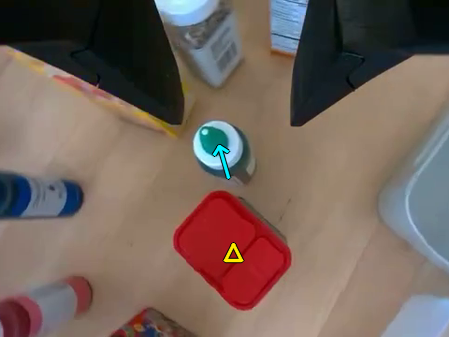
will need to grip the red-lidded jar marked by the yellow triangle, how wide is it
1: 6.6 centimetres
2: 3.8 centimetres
1
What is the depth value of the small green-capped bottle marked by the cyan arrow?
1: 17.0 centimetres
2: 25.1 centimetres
1
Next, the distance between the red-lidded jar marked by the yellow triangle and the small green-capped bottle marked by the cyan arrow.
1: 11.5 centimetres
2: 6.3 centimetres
2
